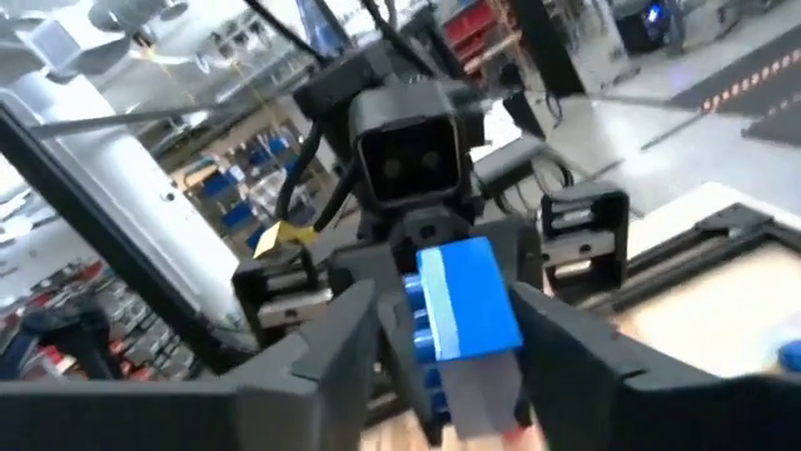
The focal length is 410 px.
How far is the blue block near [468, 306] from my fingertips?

0.011 m

